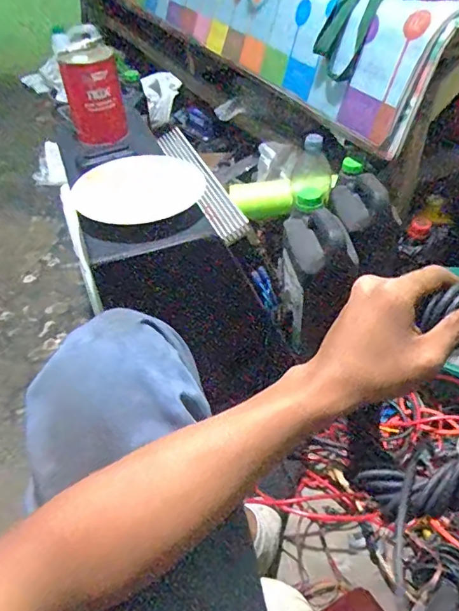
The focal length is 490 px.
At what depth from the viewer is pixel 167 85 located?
1.537 m

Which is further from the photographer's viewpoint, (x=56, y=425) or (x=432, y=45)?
(x=432, y=45)

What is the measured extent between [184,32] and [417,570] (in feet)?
4.825

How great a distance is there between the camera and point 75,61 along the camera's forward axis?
0.805 meters

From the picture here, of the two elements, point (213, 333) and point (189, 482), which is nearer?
point (189, 482)

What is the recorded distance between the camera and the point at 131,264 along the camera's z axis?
0.683 metres

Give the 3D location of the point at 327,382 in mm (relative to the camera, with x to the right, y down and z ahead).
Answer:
(70, 54, 344)

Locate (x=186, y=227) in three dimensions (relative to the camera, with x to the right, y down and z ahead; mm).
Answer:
(-62, -113, 700)

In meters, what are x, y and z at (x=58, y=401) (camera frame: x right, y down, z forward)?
(-0.143, 0.081, 0.406)

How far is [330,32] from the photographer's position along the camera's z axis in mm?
913

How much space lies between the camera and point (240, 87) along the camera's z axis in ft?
4.418

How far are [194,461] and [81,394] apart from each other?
0.126 metres

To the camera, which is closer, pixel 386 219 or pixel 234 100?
pixel 386 219

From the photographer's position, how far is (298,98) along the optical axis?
1.061 m

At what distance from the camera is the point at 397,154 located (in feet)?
2.878

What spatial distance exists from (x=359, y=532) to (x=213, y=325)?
15.51 inches

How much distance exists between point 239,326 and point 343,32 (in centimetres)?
57.6

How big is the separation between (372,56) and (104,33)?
1.872 meters

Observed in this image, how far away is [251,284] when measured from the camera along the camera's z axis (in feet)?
2.665

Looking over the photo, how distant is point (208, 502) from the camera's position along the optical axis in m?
0.329

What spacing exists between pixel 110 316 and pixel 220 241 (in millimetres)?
350

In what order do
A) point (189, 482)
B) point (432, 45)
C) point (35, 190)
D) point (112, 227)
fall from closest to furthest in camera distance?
point (189, 482) < point (112, 227) < point (432, 45) < point (35, 190)

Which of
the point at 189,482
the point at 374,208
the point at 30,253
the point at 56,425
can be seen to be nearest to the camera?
the point at 189,482
